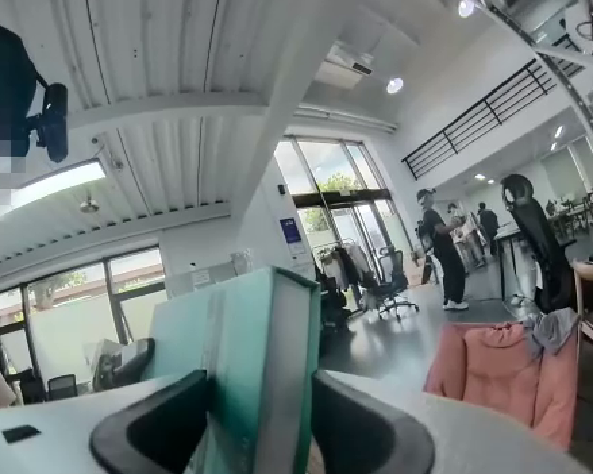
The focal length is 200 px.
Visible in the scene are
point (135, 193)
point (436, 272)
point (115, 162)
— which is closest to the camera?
point (115, 162)

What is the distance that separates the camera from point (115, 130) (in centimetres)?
122.2

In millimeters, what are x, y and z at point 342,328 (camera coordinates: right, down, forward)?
(878, 1625, 3476)

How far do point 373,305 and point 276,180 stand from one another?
120.31 inches

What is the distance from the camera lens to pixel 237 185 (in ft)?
8.82

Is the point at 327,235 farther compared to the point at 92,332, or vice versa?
the point at 327,235

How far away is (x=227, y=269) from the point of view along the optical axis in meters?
2.50

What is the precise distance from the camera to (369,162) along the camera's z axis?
6.39m

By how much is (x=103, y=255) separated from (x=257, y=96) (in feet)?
9.89

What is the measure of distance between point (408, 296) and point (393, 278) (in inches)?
42.68

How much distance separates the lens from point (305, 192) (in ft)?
15.28

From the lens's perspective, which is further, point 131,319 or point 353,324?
point 353,324

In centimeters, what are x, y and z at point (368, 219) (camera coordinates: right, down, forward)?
(184.1, -47.2, 532.8)

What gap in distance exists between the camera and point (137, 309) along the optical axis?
2.31 m

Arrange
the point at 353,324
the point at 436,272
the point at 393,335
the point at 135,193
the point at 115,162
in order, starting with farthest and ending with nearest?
the point at 436,272 > the point at 353,324 > the point at 393,335 > the point at 135,193 > the point at 115,162

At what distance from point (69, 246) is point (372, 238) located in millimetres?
6044

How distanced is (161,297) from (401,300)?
4305mm

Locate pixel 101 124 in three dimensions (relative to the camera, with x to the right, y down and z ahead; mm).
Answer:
(-1327, -897, 1008)

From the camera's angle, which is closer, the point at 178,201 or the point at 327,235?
the point at 178,201

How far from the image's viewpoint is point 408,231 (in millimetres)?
5813

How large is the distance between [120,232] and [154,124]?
1797mm

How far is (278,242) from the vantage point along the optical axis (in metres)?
3.53

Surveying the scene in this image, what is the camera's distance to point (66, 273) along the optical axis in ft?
6.37
